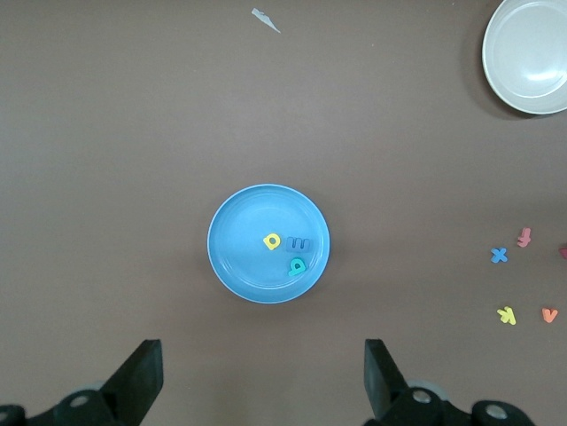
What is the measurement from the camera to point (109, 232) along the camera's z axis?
57.0 cm

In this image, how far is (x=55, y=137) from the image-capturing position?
1.798ft

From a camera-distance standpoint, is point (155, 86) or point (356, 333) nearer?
point (155, 86)

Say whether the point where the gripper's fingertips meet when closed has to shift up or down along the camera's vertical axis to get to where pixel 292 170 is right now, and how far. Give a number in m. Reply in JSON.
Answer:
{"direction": "up", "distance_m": 0.137}

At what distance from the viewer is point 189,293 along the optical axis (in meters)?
0.586

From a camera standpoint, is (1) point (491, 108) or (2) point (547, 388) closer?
(1) point (491, 108)

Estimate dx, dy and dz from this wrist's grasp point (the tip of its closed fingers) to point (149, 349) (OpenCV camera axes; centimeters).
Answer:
(-4.5, -0.9, -2.6)

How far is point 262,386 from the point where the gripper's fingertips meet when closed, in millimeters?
507

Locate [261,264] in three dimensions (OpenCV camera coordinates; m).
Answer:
(-0.041, 0.078, 0.576)

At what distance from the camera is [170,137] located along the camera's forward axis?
0.551 m

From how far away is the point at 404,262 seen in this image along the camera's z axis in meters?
0.583

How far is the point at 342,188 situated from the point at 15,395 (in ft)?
2.223

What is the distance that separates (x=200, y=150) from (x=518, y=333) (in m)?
0.636

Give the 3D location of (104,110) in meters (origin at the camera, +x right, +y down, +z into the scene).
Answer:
(-0.289, -0.170, 0.544)

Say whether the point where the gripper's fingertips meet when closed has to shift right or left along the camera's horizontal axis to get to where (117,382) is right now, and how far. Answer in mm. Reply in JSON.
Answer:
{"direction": "left", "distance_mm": 47}

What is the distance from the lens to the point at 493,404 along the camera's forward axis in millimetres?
97

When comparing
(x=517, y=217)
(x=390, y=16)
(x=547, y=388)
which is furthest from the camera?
(x=547, y=388)

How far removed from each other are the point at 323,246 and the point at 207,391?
337 mm

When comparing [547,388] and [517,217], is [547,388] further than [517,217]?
Yes

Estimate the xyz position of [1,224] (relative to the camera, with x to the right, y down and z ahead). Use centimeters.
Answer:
(-47.4, 1.2, 56.6)

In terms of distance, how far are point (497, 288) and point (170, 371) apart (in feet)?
1.938

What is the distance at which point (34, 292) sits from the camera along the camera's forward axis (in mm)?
582

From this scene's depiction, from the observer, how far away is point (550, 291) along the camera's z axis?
594 millimetres

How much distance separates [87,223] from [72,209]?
0.109ft

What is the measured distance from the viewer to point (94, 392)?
0.352ft

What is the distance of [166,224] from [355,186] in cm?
32.0

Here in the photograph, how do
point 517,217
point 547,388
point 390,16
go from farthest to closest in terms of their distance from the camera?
point 547,388
point 517,217
point 390,16
